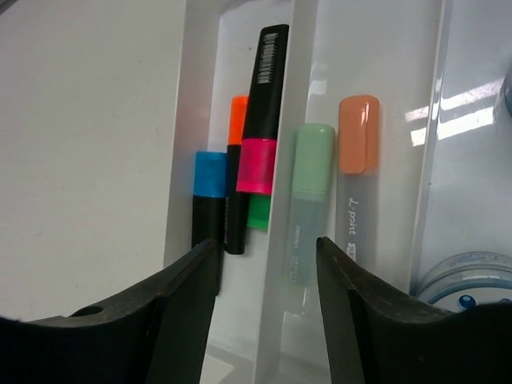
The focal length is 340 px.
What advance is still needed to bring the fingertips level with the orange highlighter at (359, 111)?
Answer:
around 7.7 cm
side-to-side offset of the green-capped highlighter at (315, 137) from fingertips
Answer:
2.7 cm right
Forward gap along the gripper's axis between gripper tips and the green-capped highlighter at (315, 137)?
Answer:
around 7.6 cm
